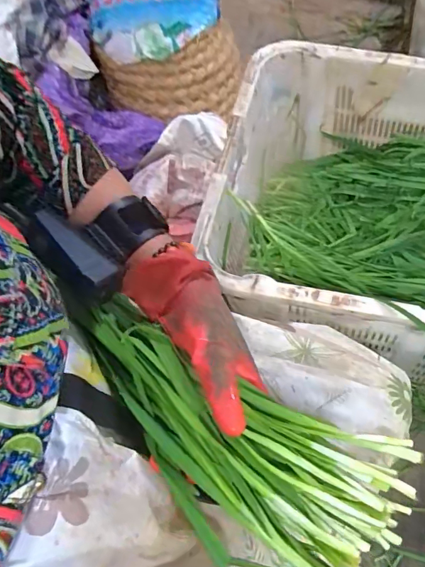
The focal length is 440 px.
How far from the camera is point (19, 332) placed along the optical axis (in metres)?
0.238

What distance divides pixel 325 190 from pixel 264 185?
0.437 ft

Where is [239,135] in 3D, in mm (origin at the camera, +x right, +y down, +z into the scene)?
(63, -223, 788)

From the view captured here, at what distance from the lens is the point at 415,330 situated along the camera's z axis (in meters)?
0.599

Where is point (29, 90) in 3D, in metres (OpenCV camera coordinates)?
(-0.115, -0.122, 0.377)

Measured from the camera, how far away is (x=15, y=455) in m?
0.239

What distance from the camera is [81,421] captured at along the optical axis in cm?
31.0

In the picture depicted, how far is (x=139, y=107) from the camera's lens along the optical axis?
125.3cm

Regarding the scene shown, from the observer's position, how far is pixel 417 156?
82.1cm

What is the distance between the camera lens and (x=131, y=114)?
1157mm

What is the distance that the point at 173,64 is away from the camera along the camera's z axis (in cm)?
116.9

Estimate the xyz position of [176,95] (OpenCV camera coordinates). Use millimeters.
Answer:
(-50, -411, 1197)

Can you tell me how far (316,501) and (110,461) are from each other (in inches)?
5.98

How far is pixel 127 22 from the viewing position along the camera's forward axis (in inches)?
47.01

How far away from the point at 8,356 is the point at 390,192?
732 mm

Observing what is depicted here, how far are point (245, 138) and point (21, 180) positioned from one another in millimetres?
505
